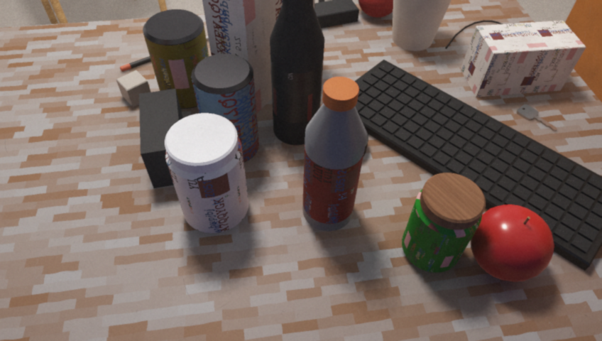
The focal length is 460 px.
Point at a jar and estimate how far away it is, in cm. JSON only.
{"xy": [208, 172], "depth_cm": 42.0}
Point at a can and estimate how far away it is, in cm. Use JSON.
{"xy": [229, 96], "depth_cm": 47.4}
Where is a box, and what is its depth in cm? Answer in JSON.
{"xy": [520, 57], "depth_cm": 60.4}
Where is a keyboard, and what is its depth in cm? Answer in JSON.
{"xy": [484, 156], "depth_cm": 55.7}
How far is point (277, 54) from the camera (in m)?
0.487
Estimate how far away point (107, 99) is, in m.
0.634
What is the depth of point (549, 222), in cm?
49.8
